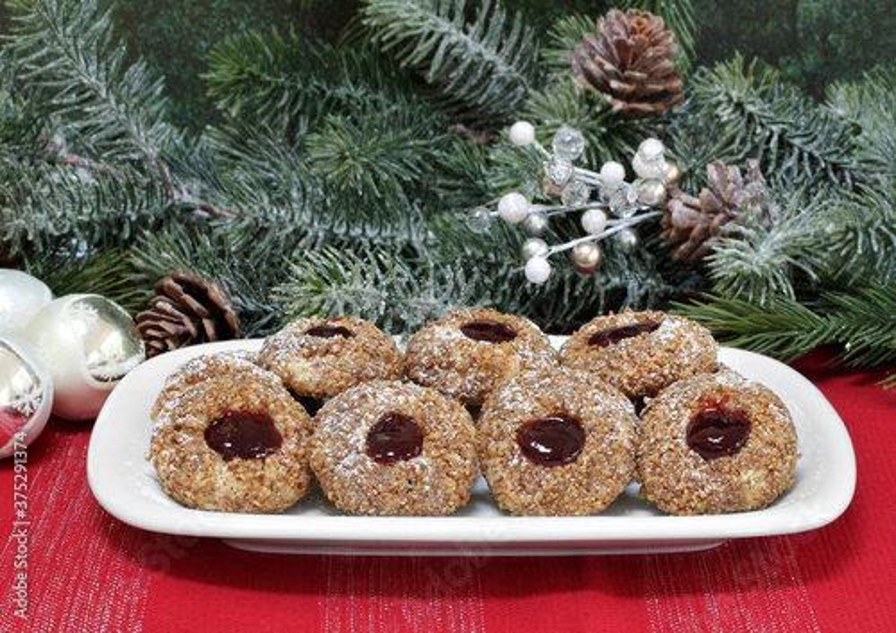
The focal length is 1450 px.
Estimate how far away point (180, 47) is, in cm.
79.2
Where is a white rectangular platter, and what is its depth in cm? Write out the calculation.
Pixel: (481, 515)
Edge pixels: (94, 488), (852, 494)
Apparent span = sqrt((852 - 94)**2 + (494 - 488)**2) = 758 px
Physical span ~ 27.6 cm
Depth = focal length * physical span / apparent span = 1450 * 27.6 / 758 = 52.8 cm
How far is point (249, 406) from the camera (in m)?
0.556
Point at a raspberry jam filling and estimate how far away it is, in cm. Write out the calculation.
Pixel: (242, 434)
Edge pixels: (205, 433), (282, 436)
Apparent span = sqrt((282 - 205)**2 + (436 - 433)**2) = 77 px
Physical span ~ 2.9 cm
Depth = focal length * physical span / apparent span = 1450 * 2.9 / 77 = 54.6 cm
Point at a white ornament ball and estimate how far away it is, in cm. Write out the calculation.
Pixel: (85, 350)
Edge pixels: (85, 294), (85, 418)
Apparent span = 418 - 294 = 124 px
Physical span ~ 5.3 cm
Depth = focal length * physical span / apparent span = 1450 * 5.3 / 124 = 62.0 cm
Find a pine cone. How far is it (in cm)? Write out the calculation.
Pixel: (631, 63)
Edge pixels: (586, 33), (680, 103)
Apparent span = sqrt((680 - 586)**2 + (103 - 33)**2) = 117 px
Physical span ~ 5.3 cm
Depth = focal length * physical span / apparent span = 1450 * 5.3 / 117 = 65.7 cm
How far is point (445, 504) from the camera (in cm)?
53.6
